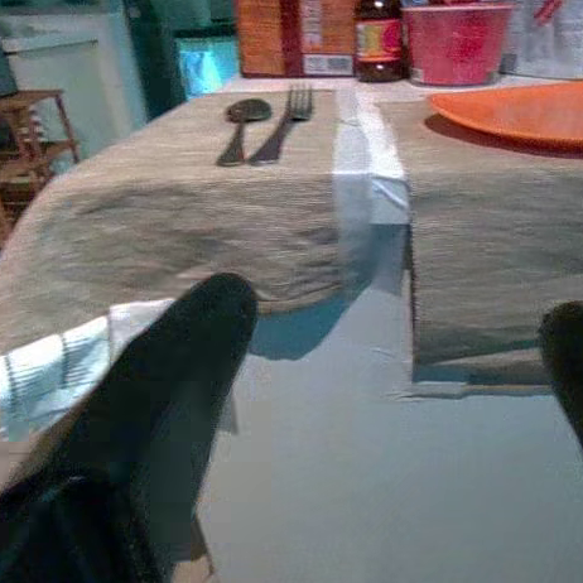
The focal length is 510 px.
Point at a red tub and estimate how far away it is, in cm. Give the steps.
Location: (454, 39)
Edges: (408, 48), (503, 42)
Size in the image = √((503 - 408)² + (48 - 42)²) = 95 px
Physical size ≈ 10.9 cm
Depth = focal length · physical size / size in the image = 510 · 10.9 / 95 = 58.5 cm
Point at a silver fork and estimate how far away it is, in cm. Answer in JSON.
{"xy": [299, 96], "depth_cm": 48.2}
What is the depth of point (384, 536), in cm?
51.3
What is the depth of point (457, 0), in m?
0.56
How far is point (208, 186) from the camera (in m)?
0.32
